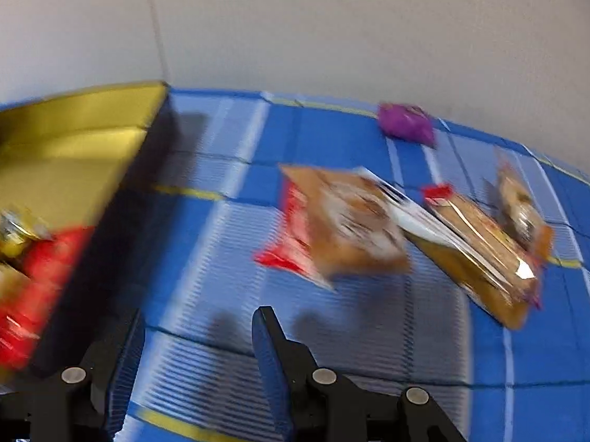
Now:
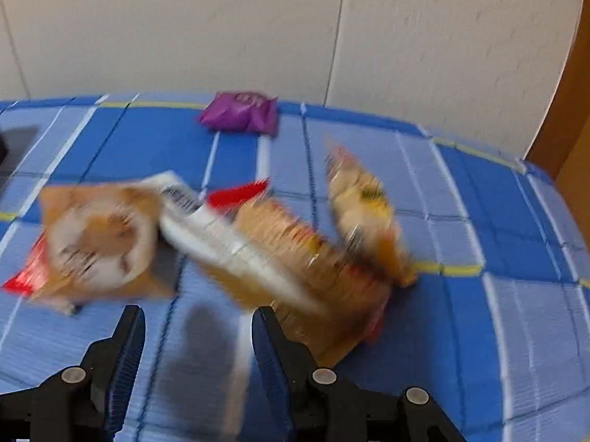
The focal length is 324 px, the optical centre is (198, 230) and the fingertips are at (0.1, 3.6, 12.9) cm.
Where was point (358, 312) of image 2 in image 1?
[527, 288]
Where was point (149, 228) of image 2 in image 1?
[390, 212]
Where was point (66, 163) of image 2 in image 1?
[262, 150]
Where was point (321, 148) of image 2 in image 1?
[470, 160]
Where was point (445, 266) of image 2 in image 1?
[560, 259]
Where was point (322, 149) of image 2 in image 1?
[471, 161]
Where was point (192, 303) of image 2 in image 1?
[422, 276]
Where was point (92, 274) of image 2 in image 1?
[377, 246]
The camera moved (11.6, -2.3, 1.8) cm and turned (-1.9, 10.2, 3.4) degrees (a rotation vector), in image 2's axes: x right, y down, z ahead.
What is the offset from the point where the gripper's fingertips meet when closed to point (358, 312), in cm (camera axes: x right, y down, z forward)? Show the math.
Match in image 1: (527, 288)
Lens distortion: too large to triangulate
Depth ≈ 14.6 cm
Right of the camera ≈ 8.1 cm
Down from the camera ≈ 4.2 cm
From the fingertips = (right, down, depth) - fingertips = (8.1, 4.2, 14.6) - (0.1, 3.6, 12.9) = (8.0, 0.6, 1.7) cm
Between the fingers? no
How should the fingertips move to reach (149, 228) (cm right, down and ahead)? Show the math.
Match in image 1: (390, 212)
Lens distortion: too large to triangulate
Depth ≈ 18.1 cm
Right of the camera = (x - centre x) × depth / focal length = (149 - 198) × 18.1 / 324 = -2.7 cm
Down from the camera = (y - centre y) × depth / focal length = (228 - 230) × 18.1 / 324 = -0.1 cm
From the fingertips = (right, down, depth) - fingertips = (-2.7, -0.1, 18.1) - (0.1, 3.6, 12.9) = (-2.8, -3.7, 5.2) cm
Between the fingers? no
